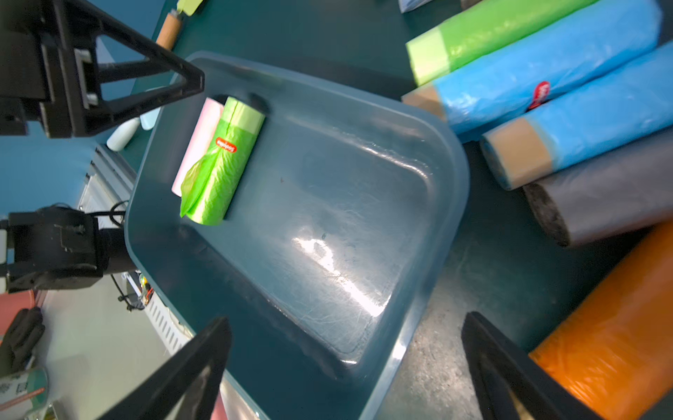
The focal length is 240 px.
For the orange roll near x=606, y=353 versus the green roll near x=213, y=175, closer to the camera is the orange roll.
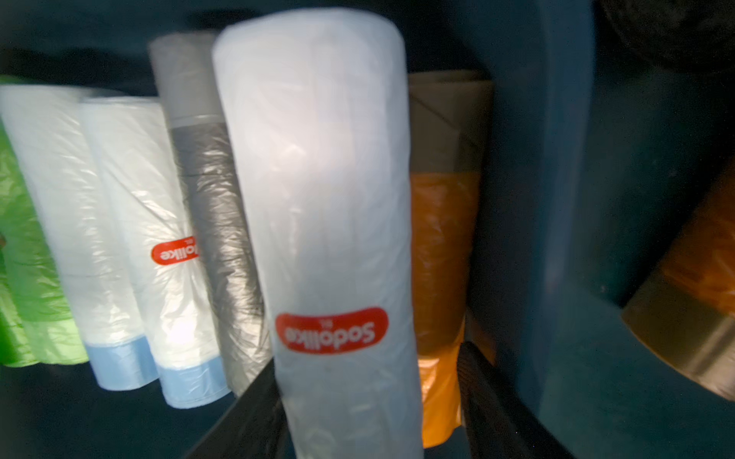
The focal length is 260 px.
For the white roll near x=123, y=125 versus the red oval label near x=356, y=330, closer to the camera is the red oval label.
